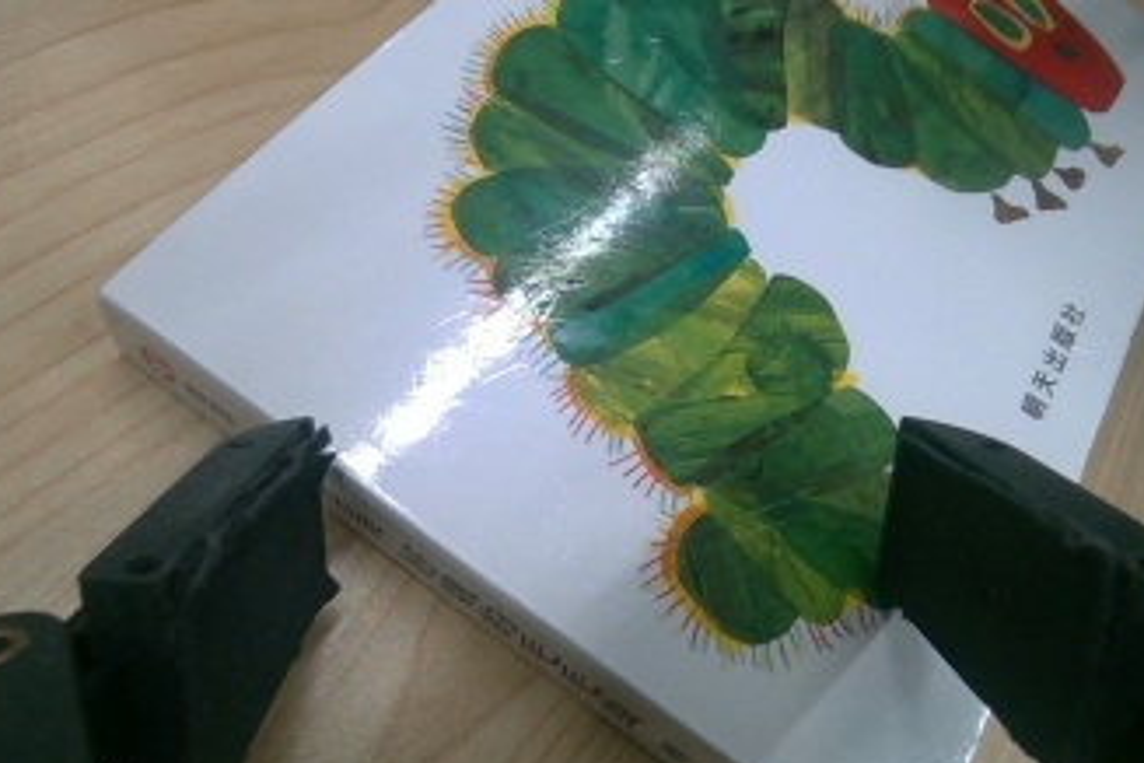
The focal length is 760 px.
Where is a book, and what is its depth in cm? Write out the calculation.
Pixel: (645, 239)
Opposite edges: (258, 155), (1077, 471)
Size in the image = √((1077 − 258)² + (471 − 155)²) = 878 px
Physical size ≈ 13.0 cm
Distance from the camera = focal length × physical size ÷ size in the image = 760 × 13.0 ÷ 878 = 11.3 cm
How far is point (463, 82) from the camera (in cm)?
12.1
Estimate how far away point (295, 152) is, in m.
0.104
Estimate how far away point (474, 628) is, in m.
0.109
